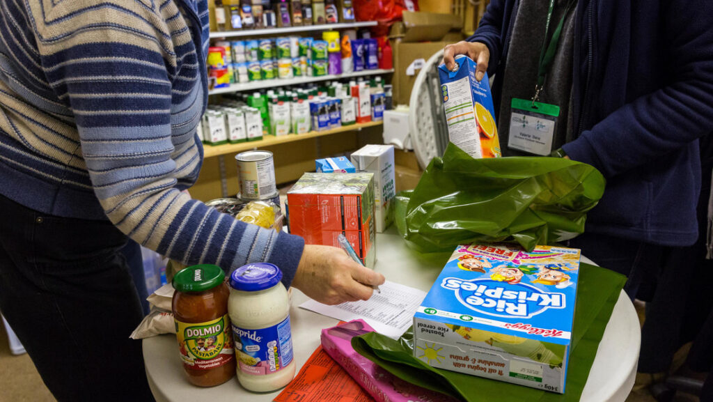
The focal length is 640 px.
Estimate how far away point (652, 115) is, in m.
1.137
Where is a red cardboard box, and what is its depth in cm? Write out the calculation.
Pixel: (335, 211)
Edges: (292, 187), (375, 234)
Span in the image = √((375 − 292)² + (234 − 187)²) = 95 px
Actual span ≈ 16.6 cm
Depth = focal length × actual span / span in the image = 640 × 16.6 / 95 = 111.8 cm
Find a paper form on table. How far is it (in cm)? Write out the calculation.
Pixel: (378, 309)
Edges: (299, 306), (419, 305)
Span in the image = √((419 − 299)² + (306 − 305)²) = 120 px
Actual span ≈ 19.4 cm
Depth = focal length × actual span / span in the image = 640 × 19.4 / 120 = 103.5 cm
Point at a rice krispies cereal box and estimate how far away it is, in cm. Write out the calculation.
Pixel: (502, 314)
Edges: (413, 331), (574, 299)
Span in the image = √((574 − 413)² + (331 − 299)²) = 164 px
Actual span ≈ 22.2 cm
Depth = focal length × actual span / span in the image = 640 × 22.2 / 164 = 86.6 cm
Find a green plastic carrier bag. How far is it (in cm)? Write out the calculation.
Pixel: (498, 201)
Edges: (395, 210), (603, 191)
Span in the image = √((603 − 395)² + (210 − 191)²) = 209 px
Actual span ≈ 37.2 cm
Depth = focal length × actual span / span in the image = 640 × 37.2 / 209 = 113.9 cm
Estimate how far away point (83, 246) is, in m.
1.044
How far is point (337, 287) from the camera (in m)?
0.898
